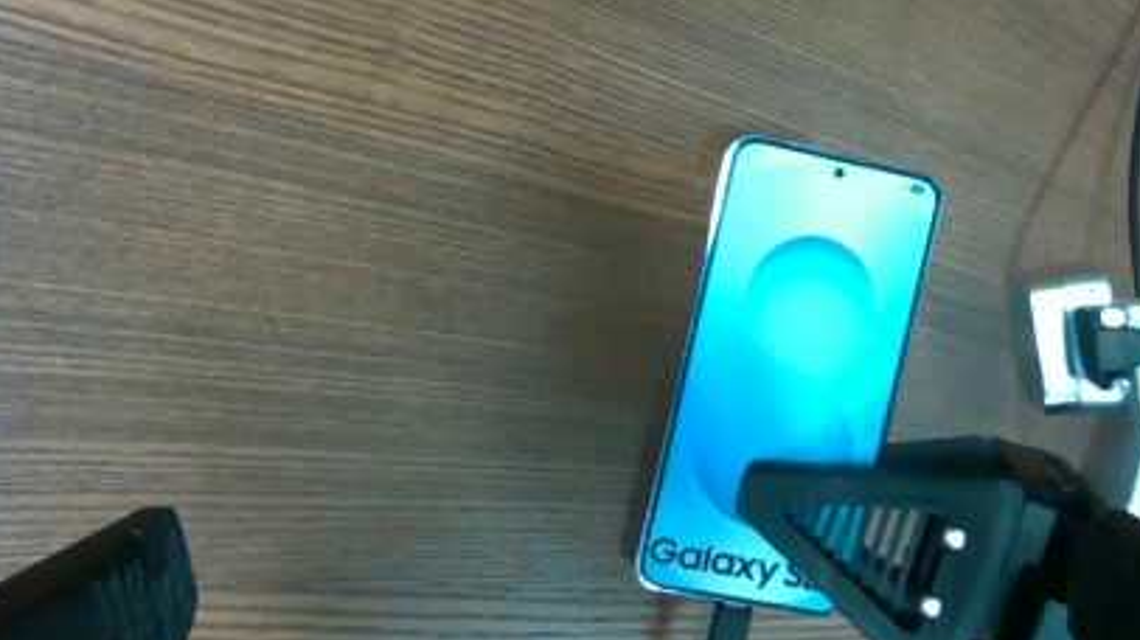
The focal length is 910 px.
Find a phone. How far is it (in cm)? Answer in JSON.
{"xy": [824, 220], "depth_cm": 29.9}
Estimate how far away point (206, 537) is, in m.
0.221
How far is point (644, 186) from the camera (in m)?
0.272
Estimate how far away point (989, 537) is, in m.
0.247
